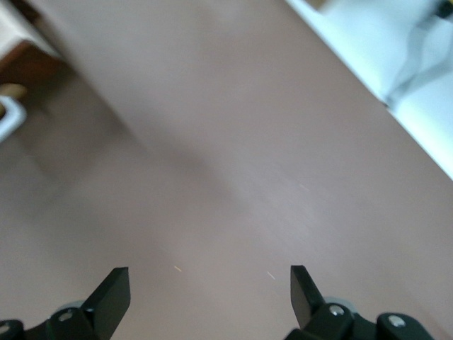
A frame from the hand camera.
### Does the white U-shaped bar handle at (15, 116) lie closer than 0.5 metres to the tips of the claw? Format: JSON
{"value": true}

